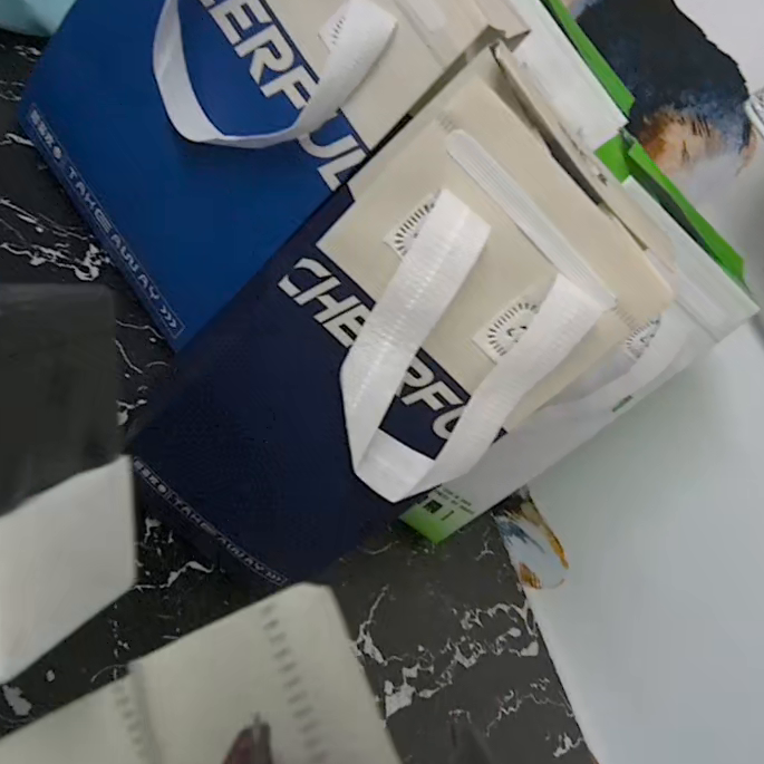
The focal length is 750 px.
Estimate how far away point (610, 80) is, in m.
0.49
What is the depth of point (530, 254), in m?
0.30
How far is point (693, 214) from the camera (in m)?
0.43
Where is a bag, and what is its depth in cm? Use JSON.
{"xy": [477, 273], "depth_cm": 30.5}
